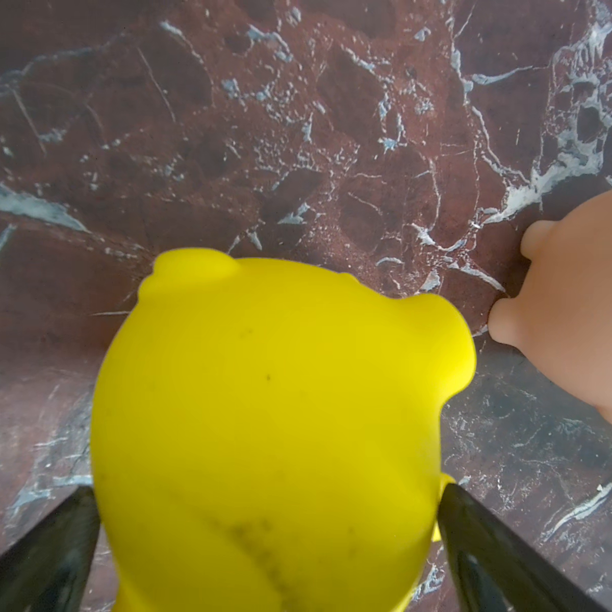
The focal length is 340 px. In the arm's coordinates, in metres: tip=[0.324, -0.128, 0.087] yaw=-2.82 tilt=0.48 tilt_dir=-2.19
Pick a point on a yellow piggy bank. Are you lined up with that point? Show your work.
Yellow piggy bank: pixel (264, 424)
Where the gripper would land: (266, 498)
Error right in the image ≈ -0.008 m
Error up in the image ≈ 0.031 m
Image right, in the arm's axes = (cos(yaw), sin(yaw)) = (cos(-2.82), sin(-2.82)) = (-0.949, -0.316)
Image up, in the arm's axes = (-sin(yaw), cos(yaw)) = (0.316, -0.949)
Move = error right × image right + error up × image up = -0.008 × (-0.949, -0.316) + 0.031 × (0.316, -0.949) = (0.017, -0.027) m
New position = tip + move = (0.324, -0.128) + (0.017, -0.027) = (0.341, -0.155) m
Distance to move = √(0.017² + (-0.027)²) = 0.032 m
Lined up (within 0.02 m)? 0.032 ≥ 0.02, so no
